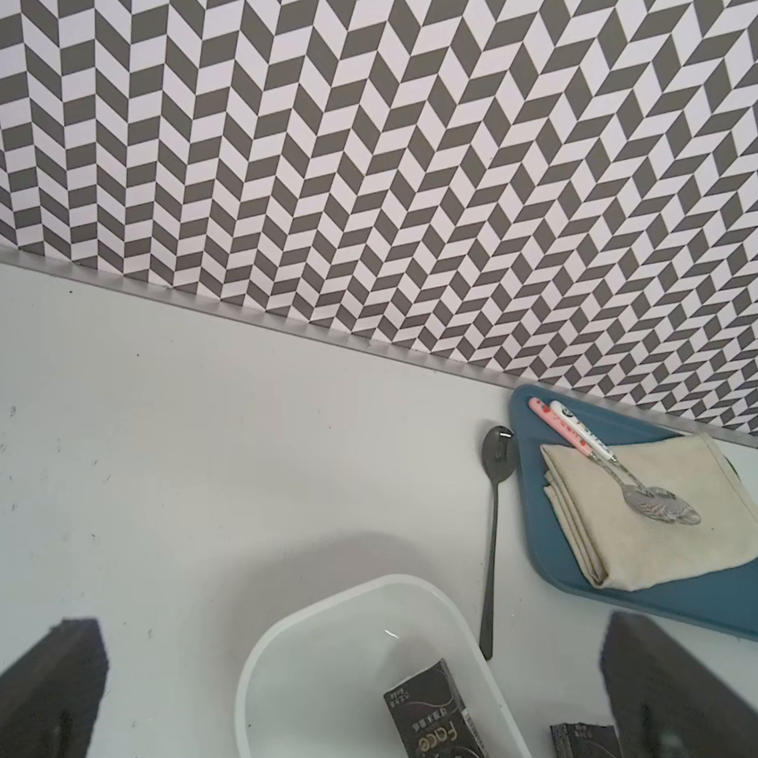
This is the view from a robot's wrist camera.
The gap from the gripper tips to the box at [247, 676] is around 26.7 centimeters.
